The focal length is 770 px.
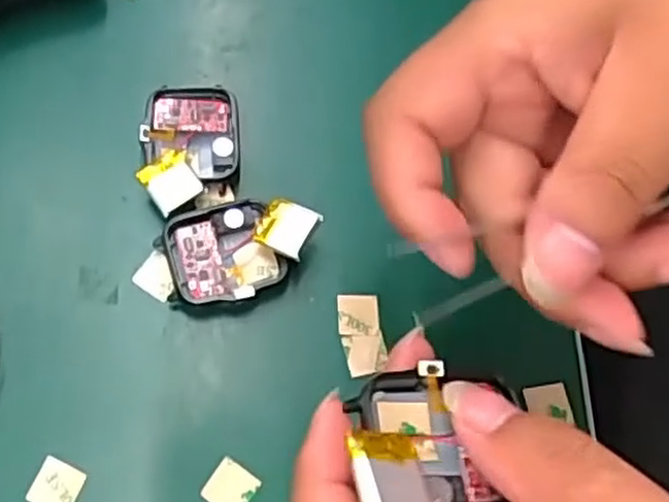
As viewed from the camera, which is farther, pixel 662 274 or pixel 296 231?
pixel 296 231

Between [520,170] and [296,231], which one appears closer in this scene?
[520,170]

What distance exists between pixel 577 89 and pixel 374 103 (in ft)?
0.171

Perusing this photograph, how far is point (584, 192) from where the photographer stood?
19.5cm

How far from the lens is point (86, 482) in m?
0.262

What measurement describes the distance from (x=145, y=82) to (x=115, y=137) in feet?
0.090

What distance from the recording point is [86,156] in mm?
306

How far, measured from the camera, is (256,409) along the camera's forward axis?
28.1 cm

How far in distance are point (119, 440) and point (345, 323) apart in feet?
0.302

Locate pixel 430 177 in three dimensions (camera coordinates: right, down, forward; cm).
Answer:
(2.4, -1.9, 20.2)

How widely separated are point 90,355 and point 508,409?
15.2 centimetres

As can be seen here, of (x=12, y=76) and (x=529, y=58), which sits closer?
(x=529, y=58)

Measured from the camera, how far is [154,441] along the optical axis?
0.889ft

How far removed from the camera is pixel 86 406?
0.888ft

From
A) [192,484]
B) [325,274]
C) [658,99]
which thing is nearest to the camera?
[658,99]

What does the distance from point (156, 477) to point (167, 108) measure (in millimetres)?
141

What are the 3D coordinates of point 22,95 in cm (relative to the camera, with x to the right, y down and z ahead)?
(-13.3, -6.6, 31.0)

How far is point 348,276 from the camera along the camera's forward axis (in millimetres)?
302

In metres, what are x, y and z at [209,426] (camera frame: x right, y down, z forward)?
(-0.045, 0.062, 0.276)

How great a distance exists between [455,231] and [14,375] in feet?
0.556

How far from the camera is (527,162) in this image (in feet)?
0.707

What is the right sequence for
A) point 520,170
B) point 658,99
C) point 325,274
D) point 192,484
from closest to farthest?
point 658,99
point 520,170
point 192,484
point 325,274

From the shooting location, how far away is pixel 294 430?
28.0cm
